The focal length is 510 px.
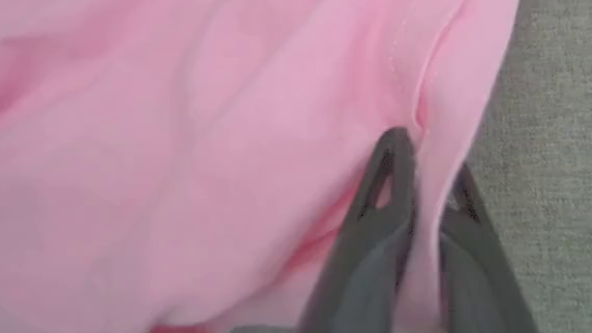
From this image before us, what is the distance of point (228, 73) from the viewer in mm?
149

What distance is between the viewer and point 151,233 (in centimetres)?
14.1

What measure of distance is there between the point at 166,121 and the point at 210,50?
0.082ft

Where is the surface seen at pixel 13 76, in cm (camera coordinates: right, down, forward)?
(-9.1, -3.0, 18.4)

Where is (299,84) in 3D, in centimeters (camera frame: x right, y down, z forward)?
(0.1, -2.0, 12.8)

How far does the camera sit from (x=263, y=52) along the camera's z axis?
14.5 centimetres

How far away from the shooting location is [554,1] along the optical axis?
13.5cm

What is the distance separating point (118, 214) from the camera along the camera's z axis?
0.516ft

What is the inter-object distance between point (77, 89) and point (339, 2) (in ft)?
0.308

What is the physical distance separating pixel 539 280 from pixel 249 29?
105 millimetres

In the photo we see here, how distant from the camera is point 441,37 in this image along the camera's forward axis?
11.8 cm

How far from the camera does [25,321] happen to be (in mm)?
159

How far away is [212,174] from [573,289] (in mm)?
97

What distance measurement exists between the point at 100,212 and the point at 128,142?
0.021 m

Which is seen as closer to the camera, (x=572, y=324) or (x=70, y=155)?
(x=572, y=324)

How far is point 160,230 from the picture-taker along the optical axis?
0.457 feet

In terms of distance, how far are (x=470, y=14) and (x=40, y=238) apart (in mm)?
135

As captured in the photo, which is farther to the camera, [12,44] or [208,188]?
[12,44]

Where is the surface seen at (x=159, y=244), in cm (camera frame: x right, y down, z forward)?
(-3.2, 1.9, 13.9)

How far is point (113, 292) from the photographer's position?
145 millimetres
